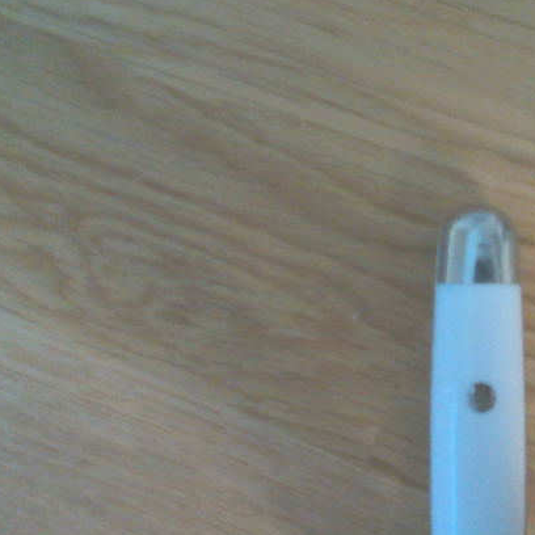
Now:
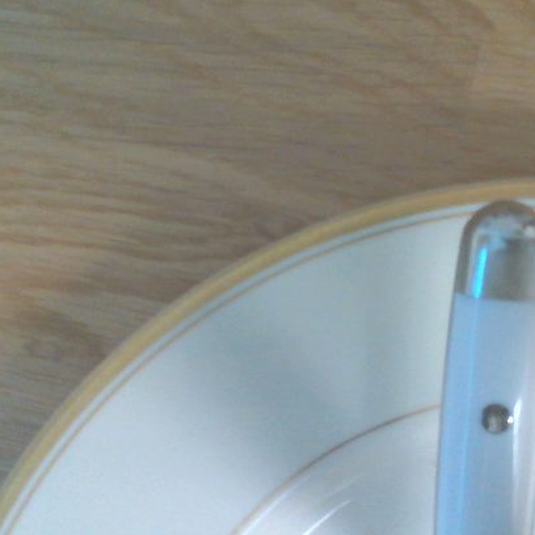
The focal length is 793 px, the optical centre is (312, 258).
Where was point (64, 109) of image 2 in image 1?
out of view
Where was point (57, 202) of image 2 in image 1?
out of view
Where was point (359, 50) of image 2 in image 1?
out of view
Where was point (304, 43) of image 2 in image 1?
out of view
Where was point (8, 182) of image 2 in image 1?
out of view
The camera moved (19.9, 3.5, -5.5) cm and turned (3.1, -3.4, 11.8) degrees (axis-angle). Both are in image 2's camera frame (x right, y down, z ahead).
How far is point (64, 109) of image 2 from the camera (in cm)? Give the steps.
In image 1: out of view, so can't triangulate
Depth ~ 19.2 cm
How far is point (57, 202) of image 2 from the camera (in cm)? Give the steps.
In image 1: out of view, so can't triangulate
Depth ~ 19.0 cm
